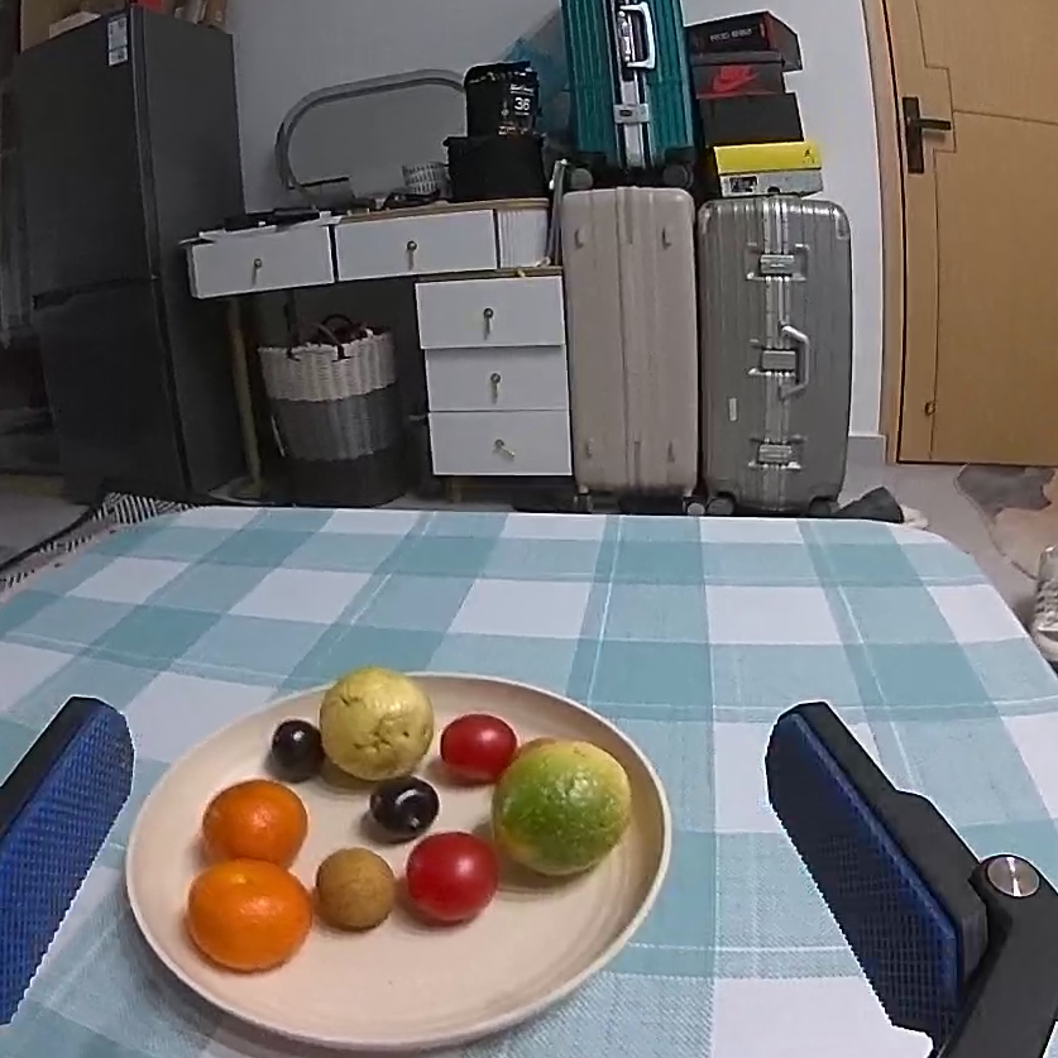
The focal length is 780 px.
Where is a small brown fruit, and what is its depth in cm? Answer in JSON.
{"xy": [357, 887], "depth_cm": 23.2}
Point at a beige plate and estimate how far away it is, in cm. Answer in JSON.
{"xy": [551, 943], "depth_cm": 22.5}
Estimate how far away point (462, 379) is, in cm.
184.7
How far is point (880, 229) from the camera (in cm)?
184.3
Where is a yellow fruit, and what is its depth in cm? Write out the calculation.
Pixel: (376, 722)
Edge pixels: (319, 737), (434, 713)
Size in the image = sqrt((434 - 319)**2 + (737 - 713)**2) = 117 px
Physical size ~ 4.8 cm
Distance = focal length * physical size / size in the image = 780 * 4.8 / 117 = 32.0 cm
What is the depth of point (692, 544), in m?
0.538
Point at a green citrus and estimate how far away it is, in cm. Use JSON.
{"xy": [560, 809], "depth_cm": 24.0}
